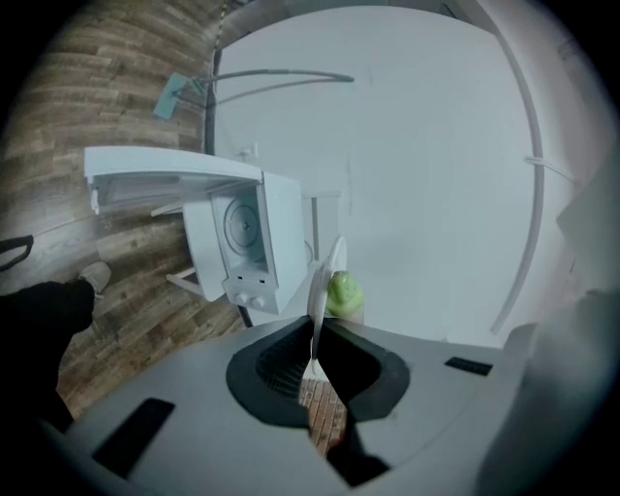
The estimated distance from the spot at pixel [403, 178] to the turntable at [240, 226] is 0.717 m.
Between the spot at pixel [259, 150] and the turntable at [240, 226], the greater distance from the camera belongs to the spot at pixel [259, 150].
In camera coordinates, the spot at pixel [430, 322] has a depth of 0.701 m.
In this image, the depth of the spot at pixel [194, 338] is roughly 0.687 m.
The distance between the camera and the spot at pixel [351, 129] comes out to 0.532 m.
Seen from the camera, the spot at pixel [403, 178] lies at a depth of 0.542 m.
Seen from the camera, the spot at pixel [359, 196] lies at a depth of 0.616 m.
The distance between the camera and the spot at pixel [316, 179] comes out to 0.642 m.
